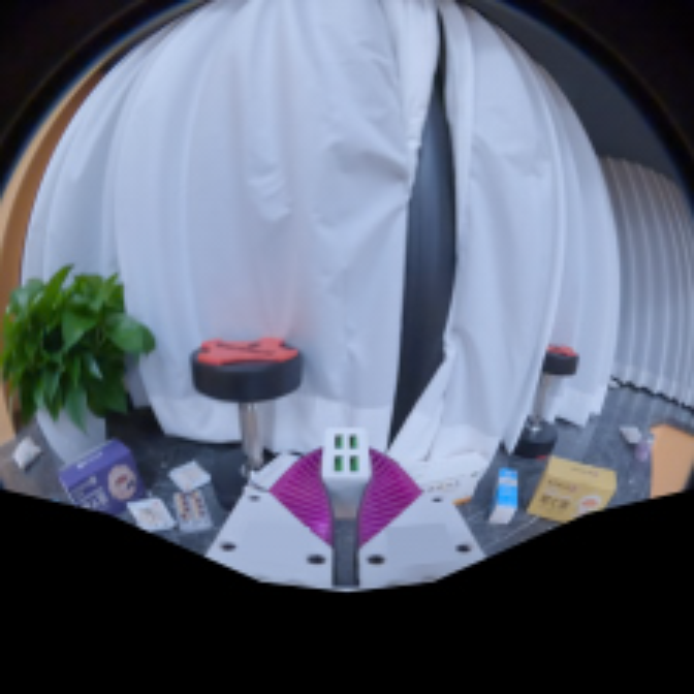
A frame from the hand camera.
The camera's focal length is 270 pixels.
(1) Work out how far the surface at x=221, y=422 is from the surface at x=193, y=506.
Solution: roughly 186 mm
(2) Work out how far the surface at x=224, y=252 is from the surface at x=537, y=246.
Solution: roughly 490 mm
(3) Work out how far the surface at x=292, y=144 is from the surface at x=500, y=305.
Solution: roughly 378 mm
(4) the depth at the surface at x=292, y=144?
Solution: roughly 262 mm
(5) Compared with the surface at x=221, y=422, is the surface at x=500, y=305 closer to the camera?
Solution: yes
(6) Work out how far the surface at x=193, y=506 is from the camera's viewpoint.
Solution: roughly 342 mm
(7) does the camera sit more than 500 mm from the surface at x=537, y=246
Solution: no
(8) Looking at this photo, what's the depth of the surface at x=376, y=351?
Solution: roughly 392 mm
